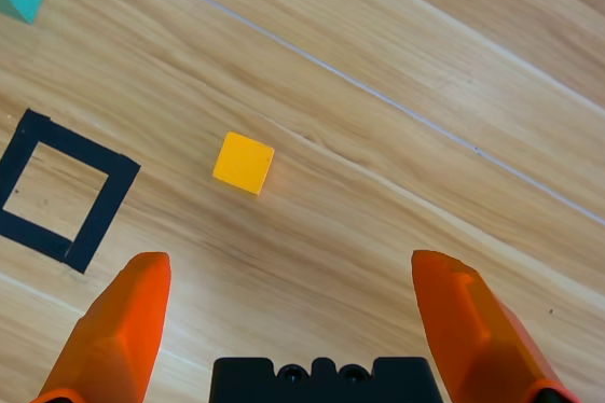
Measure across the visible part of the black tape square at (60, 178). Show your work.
Real size ≈ 10.0 cm
Opposite edges: (27, 246), (81, 137)
Size in the image = √((81 − 27)² + (246 − 137)²) = 122 px
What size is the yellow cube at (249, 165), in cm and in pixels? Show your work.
Real size ≈ 3.9 cm
Opposite edges: (220, 153), (267, 172)
Size in the image = √((267 − 220)² + (172 − 153)²) = 51 px
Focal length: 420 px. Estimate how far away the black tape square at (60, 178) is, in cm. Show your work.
Distance from the camera = focal length × real size ÷ size in the image = 420 × 10.0 ÷ 122 = 34.4 cm
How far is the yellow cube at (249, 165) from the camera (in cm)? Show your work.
Distance from the camera = focal length × real size ÷ size in the image = 420 × 3.9 ÷ 51 = 32.1 cm
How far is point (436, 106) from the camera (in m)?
0.389
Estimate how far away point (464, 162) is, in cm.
39.2
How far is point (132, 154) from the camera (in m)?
0.355
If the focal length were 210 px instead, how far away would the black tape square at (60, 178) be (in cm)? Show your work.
Distance from the camera = focal length × real size ÷ size in the image = 210 × 10.0 ÷ 122 = 17.2 cm
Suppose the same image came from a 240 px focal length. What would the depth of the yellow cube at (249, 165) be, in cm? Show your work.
Distance from the camera = focal length × real size ÷ size in the image = 240 × 3.9 ÷ 51 = 18.4 cm
